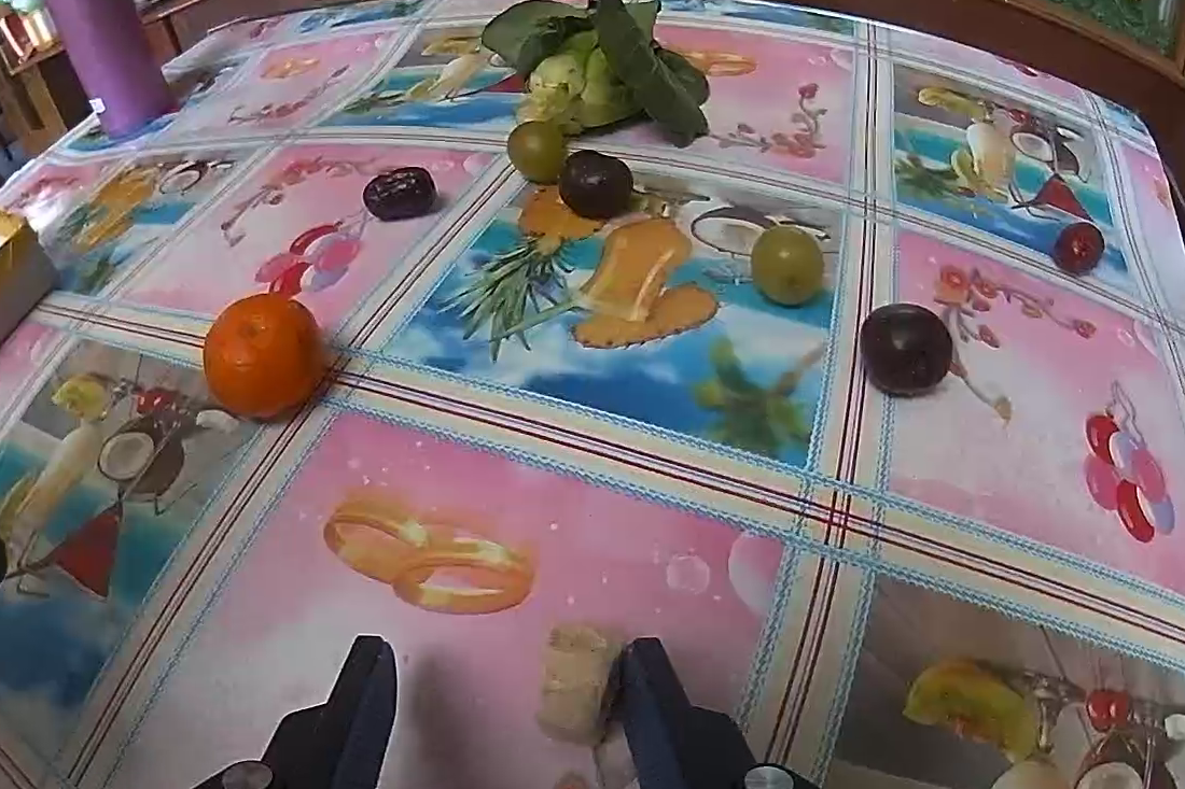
In the camera image, the leafy custard apple is present on which side of the purple tumbler: left or right? -> right
If the column index for the purple tumbler were accidentally copied from the pale beige chunk, would it be too small or too large, with columns numbered left to right? -> too large
If a robot correctly reported which side of the pale beige chunk the orange seen at <266, 354> is on, what did it report, left or right? -> left
If a robot sorting these two by position mixed up its rule and ordered them left-to-right instead of right-to-left, which comes first, the leafy custard apple or the orange seen at <266, 354>? -> the orange
In top-left-origin pixel coordinates, is the y of the pale beige chunk minus the y of the leafy custard apple positive or negative? -> positive
